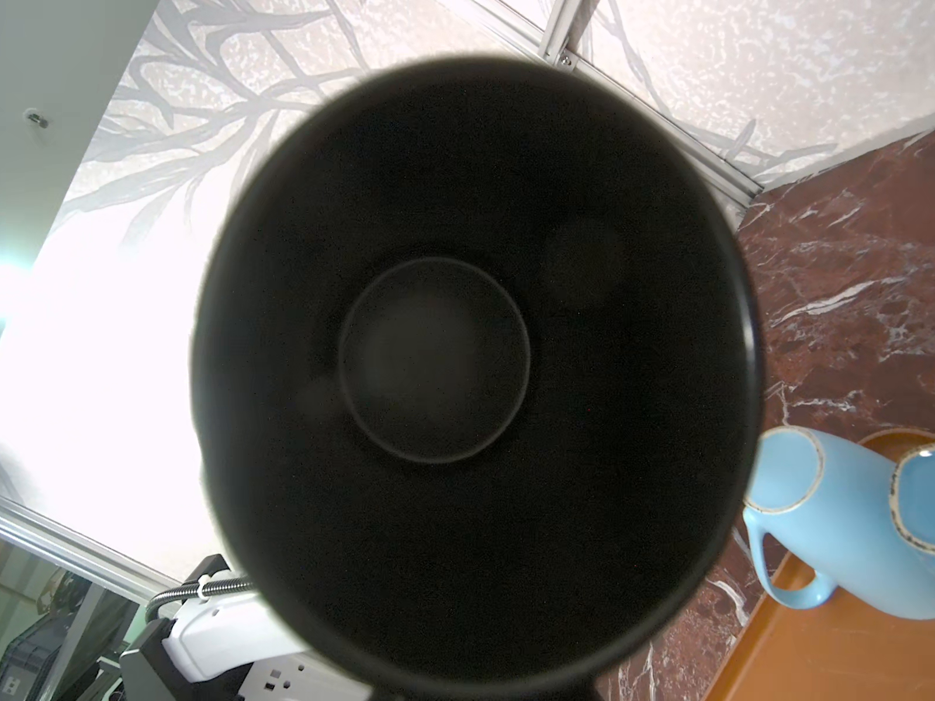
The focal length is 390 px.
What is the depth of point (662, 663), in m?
0.381
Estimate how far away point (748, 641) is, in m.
0.312
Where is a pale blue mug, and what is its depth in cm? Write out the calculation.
Position in the image: (817, 500)
Endpoints: (849, 591), (862, 447)
Apparent size = √((862 - 849)² + (591 - 447)²) = 145 px
Actual size ≈ 8.6 cm
Distance from the camera = focal length × actual size / apparent size = 390 × 8.6 / 145 = 23.1 cm
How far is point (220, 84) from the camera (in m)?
0.610
